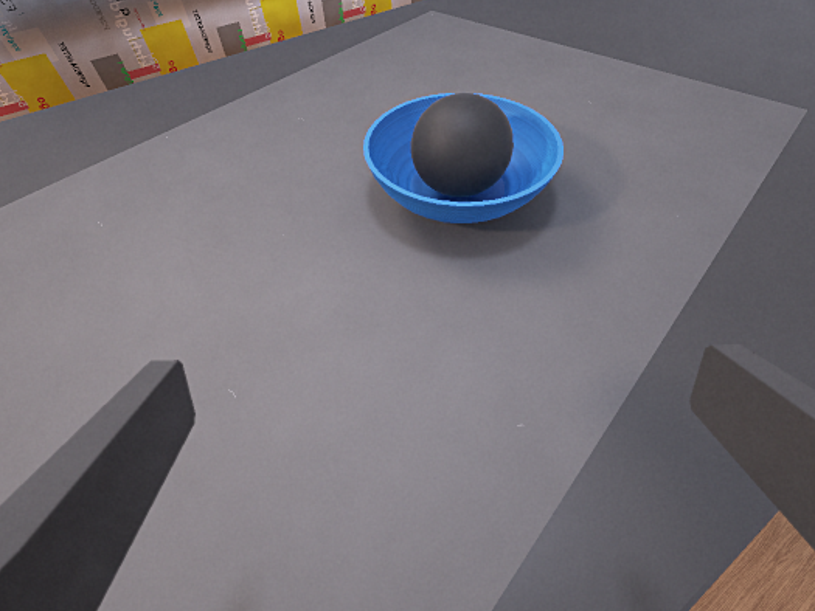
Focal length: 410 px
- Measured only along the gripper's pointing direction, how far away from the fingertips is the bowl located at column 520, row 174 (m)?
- about 0.197 m
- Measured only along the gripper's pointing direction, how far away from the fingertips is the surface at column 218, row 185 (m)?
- about 0.226 m
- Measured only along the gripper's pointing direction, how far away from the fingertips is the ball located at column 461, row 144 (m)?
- about 0.158 m
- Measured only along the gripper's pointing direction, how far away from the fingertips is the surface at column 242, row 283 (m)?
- about 0.143 m
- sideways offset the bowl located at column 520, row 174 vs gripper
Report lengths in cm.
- right 7.6 cm
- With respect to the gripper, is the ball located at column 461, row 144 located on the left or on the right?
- right
